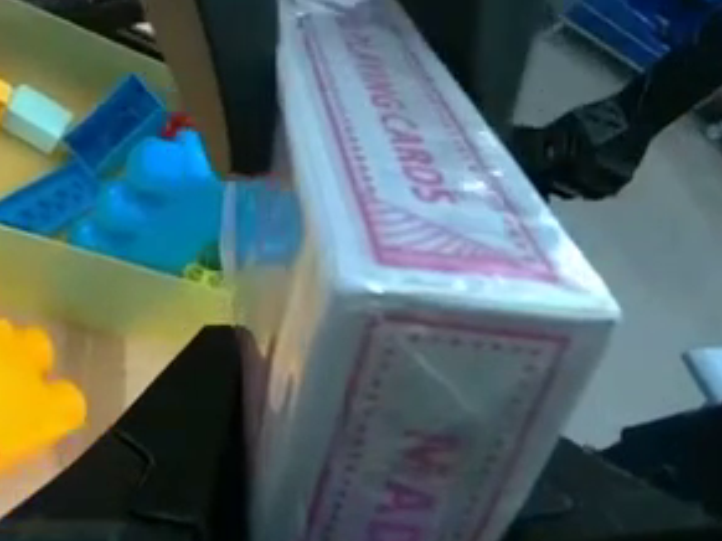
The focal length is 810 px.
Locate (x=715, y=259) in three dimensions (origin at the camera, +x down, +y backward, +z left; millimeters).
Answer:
(-65, -4326, -1740)

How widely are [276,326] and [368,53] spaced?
3.3 centimetres

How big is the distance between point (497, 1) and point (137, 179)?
12.21 inches

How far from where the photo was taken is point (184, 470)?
0.216ft

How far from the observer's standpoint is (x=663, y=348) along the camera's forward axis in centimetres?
323.9

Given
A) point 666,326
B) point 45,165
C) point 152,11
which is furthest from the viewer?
point 666,326

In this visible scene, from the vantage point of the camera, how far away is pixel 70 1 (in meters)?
0.517

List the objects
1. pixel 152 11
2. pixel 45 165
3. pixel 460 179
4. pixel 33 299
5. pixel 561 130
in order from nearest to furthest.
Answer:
pixel 460 179, pixel 152 11, pixel 33 299, pixel 45 165, pixel 561 130

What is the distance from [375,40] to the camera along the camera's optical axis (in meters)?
0.088

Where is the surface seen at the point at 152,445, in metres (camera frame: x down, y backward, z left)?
(0.015, -0.069, 0.018)

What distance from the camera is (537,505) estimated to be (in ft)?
0.212

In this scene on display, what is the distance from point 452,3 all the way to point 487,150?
0.092 feet

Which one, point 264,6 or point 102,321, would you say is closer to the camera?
point 264,6

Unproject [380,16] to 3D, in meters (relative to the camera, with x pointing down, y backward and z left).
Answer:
(-0.030, -0.096, -0.002)

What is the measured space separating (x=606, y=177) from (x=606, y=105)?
2.42 inches

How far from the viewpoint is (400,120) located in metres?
0.070

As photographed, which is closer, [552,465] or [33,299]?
[552,465]

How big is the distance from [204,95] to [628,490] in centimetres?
5.3

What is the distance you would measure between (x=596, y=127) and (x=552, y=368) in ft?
2.282

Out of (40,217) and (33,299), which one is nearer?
(33,299)

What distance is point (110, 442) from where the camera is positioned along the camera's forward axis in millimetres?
70

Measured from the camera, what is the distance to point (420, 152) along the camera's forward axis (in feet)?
0.214

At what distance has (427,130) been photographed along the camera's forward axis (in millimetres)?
69
